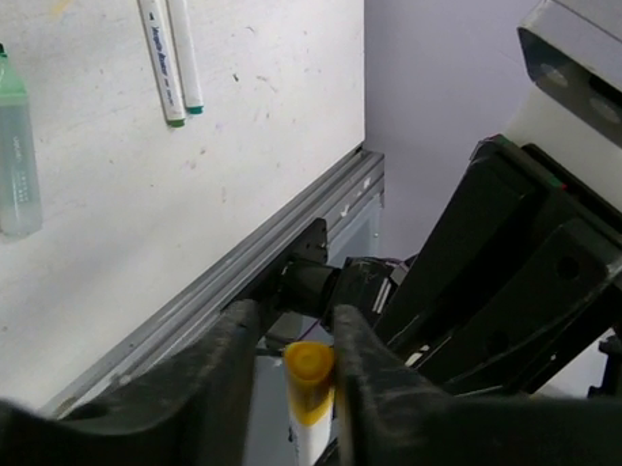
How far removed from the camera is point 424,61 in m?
0.70

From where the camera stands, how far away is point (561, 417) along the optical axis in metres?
0.03

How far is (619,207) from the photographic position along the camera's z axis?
16.7cm

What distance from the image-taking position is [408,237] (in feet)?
2.81

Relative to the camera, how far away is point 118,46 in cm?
35.3

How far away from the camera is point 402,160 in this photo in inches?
31.22

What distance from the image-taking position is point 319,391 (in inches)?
5.15

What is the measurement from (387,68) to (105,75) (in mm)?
465

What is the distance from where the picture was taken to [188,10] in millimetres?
401

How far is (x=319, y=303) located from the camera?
57.0 centimetres

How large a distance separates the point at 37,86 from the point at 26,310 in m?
0.14

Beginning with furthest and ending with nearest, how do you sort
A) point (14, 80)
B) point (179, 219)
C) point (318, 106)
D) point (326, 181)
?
1. point (326, 181)
2. point (318, 106)
3. point (179, 219)
4. point (14, 80)

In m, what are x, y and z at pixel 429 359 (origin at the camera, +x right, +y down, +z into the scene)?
(0.041, 0.043, 0.180)

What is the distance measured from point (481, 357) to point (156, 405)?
0.411ft

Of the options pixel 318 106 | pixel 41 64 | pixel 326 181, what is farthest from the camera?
pixel 326 181

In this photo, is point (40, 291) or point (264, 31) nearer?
point (40, 291)

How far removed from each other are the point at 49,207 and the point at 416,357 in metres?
0.25

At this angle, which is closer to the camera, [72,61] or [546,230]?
[546,230]

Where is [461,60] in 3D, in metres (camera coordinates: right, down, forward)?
(0.190, -0.218, 0.682)

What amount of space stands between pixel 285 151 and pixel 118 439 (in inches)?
20.94

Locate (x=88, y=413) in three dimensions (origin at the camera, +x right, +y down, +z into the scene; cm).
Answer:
(-3.0, 2.4, 7.0)

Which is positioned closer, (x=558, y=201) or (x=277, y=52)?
(x=558, y=201)

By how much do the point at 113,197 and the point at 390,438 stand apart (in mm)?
364
